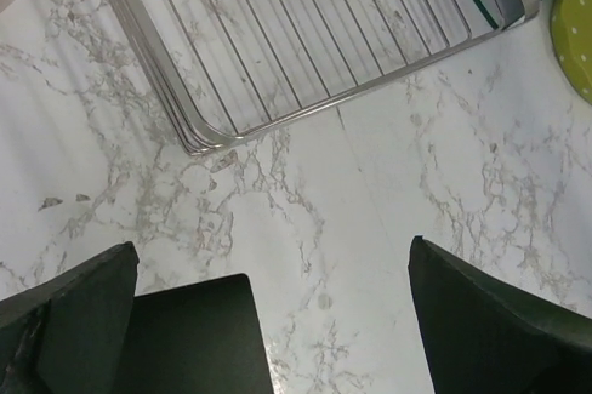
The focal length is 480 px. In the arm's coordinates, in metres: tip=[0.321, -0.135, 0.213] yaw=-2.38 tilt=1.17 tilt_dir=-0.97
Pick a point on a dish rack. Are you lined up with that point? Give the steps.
Dish rack: at (265, 13)
Going straight down, the gripper lands at: (173, 291)
Offset right in the image ≈ 0.066 m
Offset up in the image ≈ 0.236 m
Image right, in the arm's axes = (cos(yaw), sin(yaw)) = (cos(-2.38), sin(-2.38)) = (-0.724, -0.690)
Image up, in the arm's axes = (-sin(yaw), cos(yaw)) = (0.690, -0.724)
Move = offset right × image right + offset up × image up = 0.066 × (-0.724, -0.690) + 0.236 × (0.690, -0.724) = (0.115, -0.216) m
Target = tip + move = (0.321, -0.135) + (0.115, -0.216) = (0.436, -0.351) m
Distance to move = √(0.115² + (-0.216)²) = 0.245 m
Lined up (within 0.02 m)? 0.245 ≥ 0.02, so no
